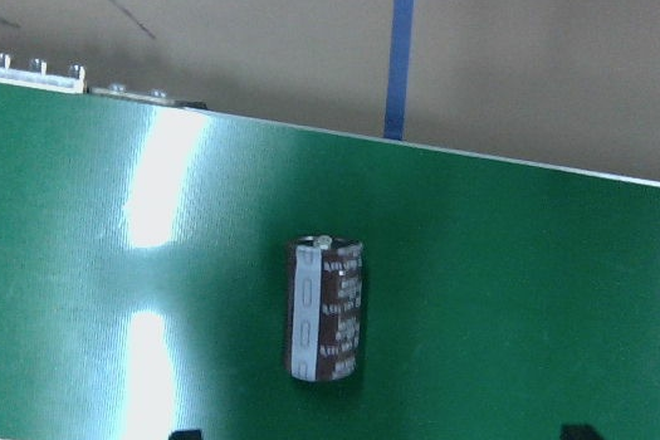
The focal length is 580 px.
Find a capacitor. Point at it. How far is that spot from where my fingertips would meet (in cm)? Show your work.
Where the fingertips would meet: at (376, 439), depth ≈ 16.0 cm
Capacitor: at (323, 319), depth ≈ 22.7 cm
Forward = object depth - fingertip depth = 22.7 - 16.0 = 6.7 cm
Right of the fingertips ≈ -1.6 cm
Down from the fingertips ≈ -2.2 cm
Distance = √(forward² + right² + down²) = √(6.7² + (-1.6)² + (-2.2)²) = 7.2 cm
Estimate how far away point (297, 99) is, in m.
0.291
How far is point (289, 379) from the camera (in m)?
0.247
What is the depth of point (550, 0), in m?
0.288
